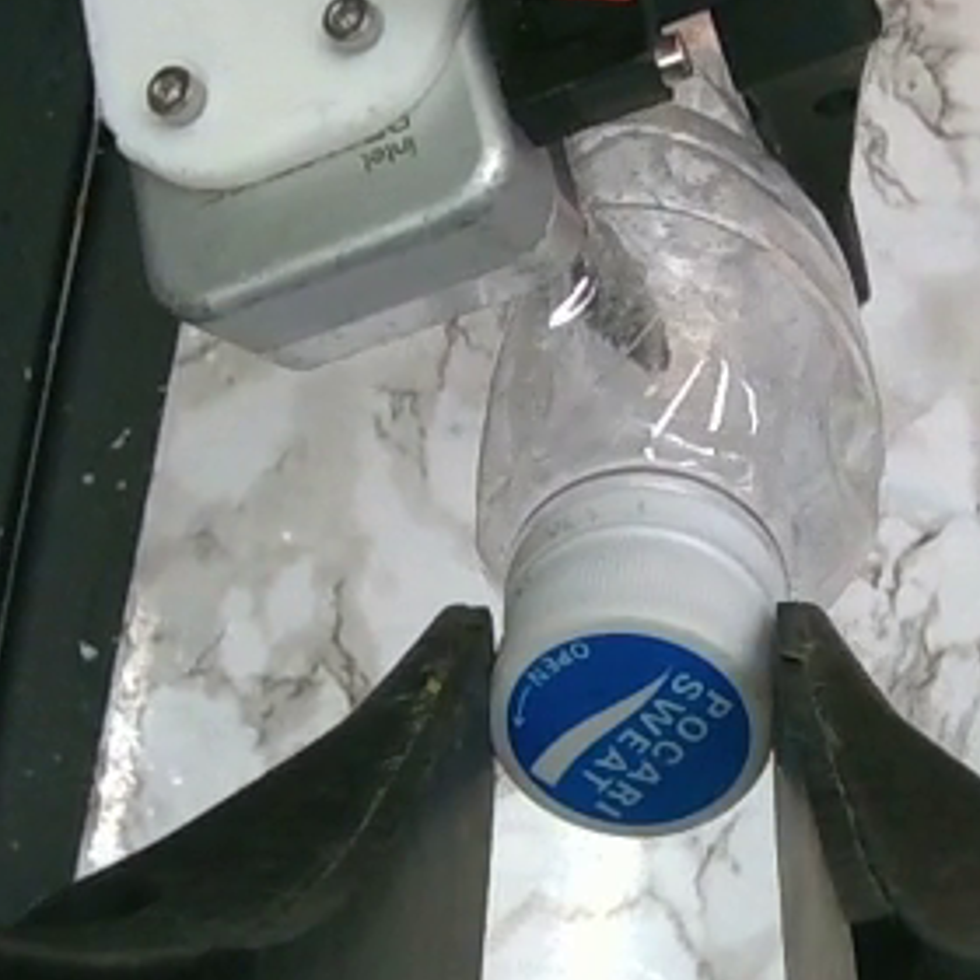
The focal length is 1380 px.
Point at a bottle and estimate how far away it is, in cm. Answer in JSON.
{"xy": [680, 428], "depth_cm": 16.6}
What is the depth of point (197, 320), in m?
0.139
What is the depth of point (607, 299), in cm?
17.5
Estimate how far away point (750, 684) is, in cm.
14.1
